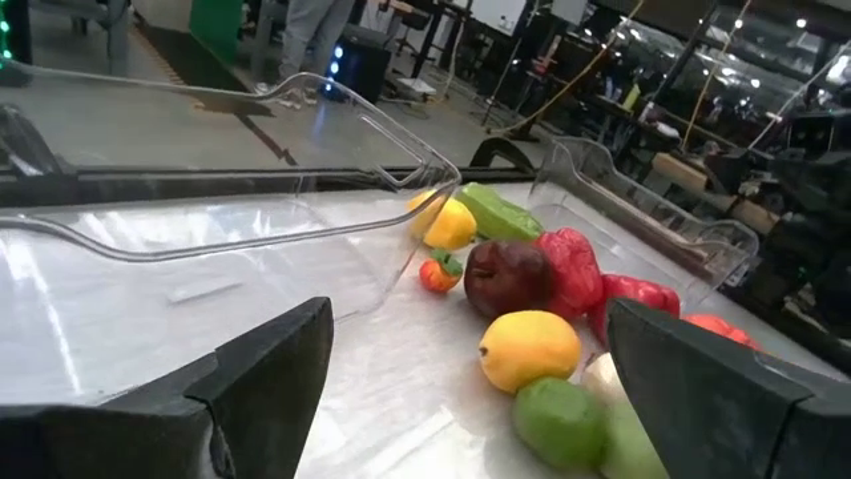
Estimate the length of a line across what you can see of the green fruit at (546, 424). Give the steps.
True size ≈ 5.2 cm
Edge pixels: (513, 424), (604, 424)
Size in pixels = 604 - 513 = 91 px
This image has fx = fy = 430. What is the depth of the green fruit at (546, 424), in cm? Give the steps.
Distance = focal length · true size / size in pixels = 430 · 5.2 / 91 = 24.6 cm
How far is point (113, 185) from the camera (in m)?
0.30
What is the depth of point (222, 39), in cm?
306.3
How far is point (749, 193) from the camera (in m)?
0.52
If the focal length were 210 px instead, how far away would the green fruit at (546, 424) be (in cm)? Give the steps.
Distance = focal length · true size / size in pixels = 210 · 5.2 / 91 = 12.0 cm
